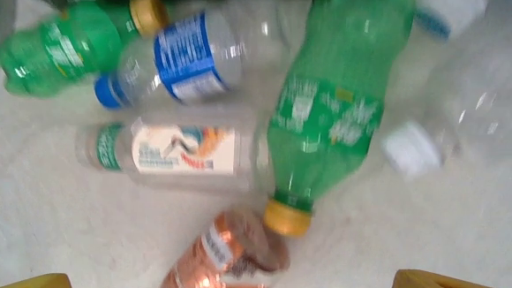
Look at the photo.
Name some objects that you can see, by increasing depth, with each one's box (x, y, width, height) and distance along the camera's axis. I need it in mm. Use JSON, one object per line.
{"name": "clear plastic bottle", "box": [76, 105, 196, 88], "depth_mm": 214}
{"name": "clear plastic bottle", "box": [381, 30, 131, 148], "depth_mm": 217}

